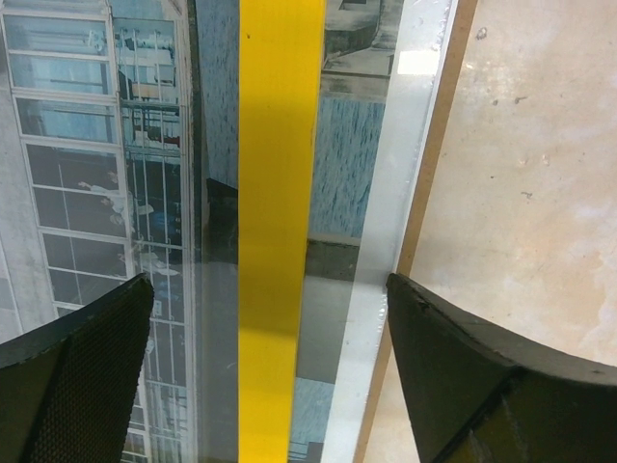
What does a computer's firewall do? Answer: A firewall filters network traffic to block unwanted connections.
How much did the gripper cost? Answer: I can't tell what the gripper cost from a photo.
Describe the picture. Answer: Two dark gripper fingers reach in over a long yellow strip and a pale strip, with a mottled beige surface on the right and a glassy, window-like scene on the left.
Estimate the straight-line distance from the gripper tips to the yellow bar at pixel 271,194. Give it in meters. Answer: 0.042m
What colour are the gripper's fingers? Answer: The gripper's fingers are black.
